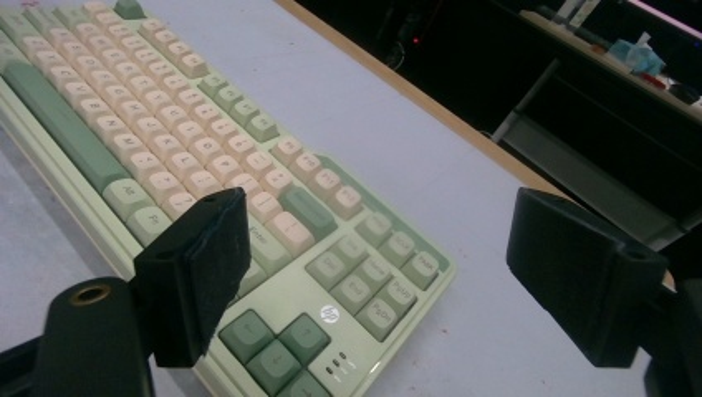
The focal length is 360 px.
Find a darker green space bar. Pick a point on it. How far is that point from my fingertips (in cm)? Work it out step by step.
Where the fingertips would meet: pixel (378, 219), depth ~ 11.2 cm
Darker green space bar: pixel (73, 136), depth ~ 20.3 cm
Ahead = object depth - fingertip depth = 20.3 - 11.2 = 9.1 cm
Right of the fingertips ~ -16.6 cm
Down from the fingertips ~ -4.2 cm
Distance = sqrt(ahead**2 + right**2 + down**2) = sqrt(9.1**2 + (-16.6)**2 + (-4.2)**2) = 19.4 cm
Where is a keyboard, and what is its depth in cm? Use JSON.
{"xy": [143, 134], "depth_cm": 22.4}
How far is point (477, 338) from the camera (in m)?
0.245
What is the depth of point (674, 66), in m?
1.149
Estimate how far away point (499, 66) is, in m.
1.603
